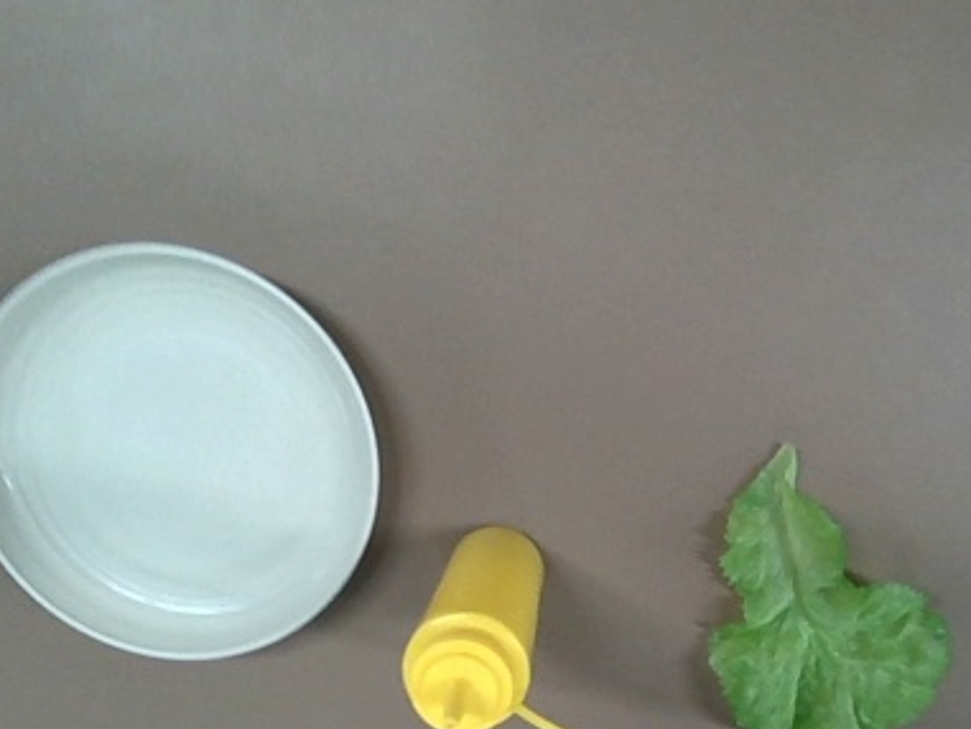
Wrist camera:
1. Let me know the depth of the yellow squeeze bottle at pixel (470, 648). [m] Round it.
It's roughly 0.36 meters from the lens.
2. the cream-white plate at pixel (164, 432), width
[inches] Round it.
8 inches
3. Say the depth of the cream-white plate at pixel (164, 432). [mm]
Looks like 481 millimeters.
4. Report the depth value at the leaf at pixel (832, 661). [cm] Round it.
About 50 centimeters from the camera.
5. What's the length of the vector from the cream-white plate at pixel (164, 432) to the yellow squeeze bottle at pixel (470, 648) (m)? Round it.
Roughly 0.22 meters.
